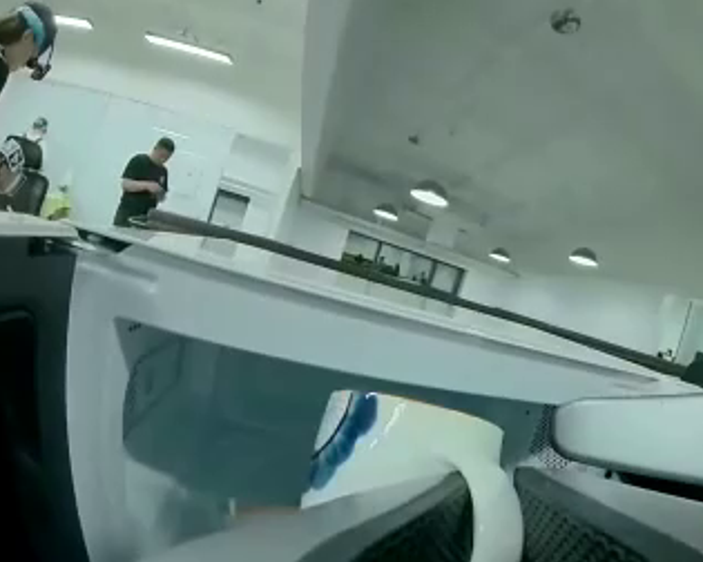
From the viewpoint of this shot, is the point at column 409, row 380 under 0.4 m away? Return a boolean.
true
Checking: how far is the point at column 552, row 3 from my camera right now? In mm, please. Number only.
1904
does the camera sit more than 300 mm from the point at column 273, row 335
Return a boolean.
false
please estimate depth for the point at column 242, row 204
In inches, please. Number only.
197.8
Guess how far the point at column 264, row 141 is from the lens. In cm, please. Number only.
489.5
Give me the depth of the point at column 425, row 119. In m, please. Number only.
4.203
